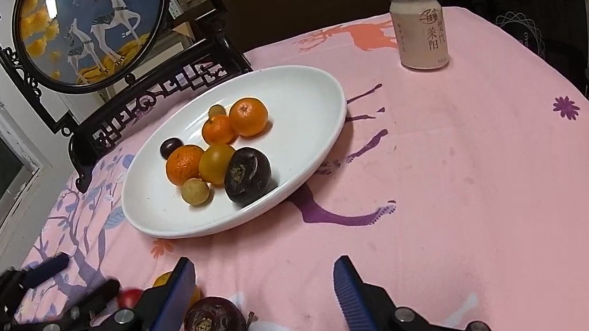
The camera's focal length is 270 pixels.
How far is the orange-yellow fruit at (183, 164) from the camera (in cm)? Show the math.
Actual size ≈ 4.1 cm
Endpoints: (180, 186), (186, 145)
Size in the image = √((186 - 180)² + (186 - 145)²) = 41 px
Depth = focal length × actual size / size in the image = 270 × 4.1 / 41 = 27.0 cm
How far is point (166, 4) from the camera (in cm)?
34.6
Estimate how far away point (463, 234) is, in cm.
13.5
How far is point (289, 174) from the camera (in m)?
0.23
